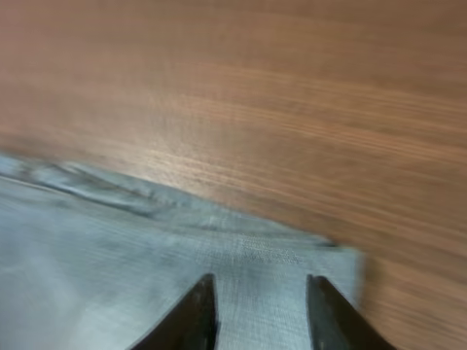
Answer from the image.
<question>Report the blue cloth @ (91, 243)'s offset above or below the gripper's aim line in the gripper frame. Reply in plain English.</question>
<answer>The gripper's vertical error to the blue cloth @ (91, 243), expressed in its own frame, is 42 millimetres down.</answer>
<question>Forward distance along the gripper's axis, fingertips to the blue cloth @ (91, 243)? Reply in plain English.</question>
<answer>The approach-axis offset between the TCP and the blue cloth is 78 millimetres.</answer>
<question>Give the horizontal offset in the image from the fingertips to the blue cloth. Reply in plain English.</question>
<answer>Laterally, the blue cloth lies away from the gripper tips by 104 millimetres left.</answer>
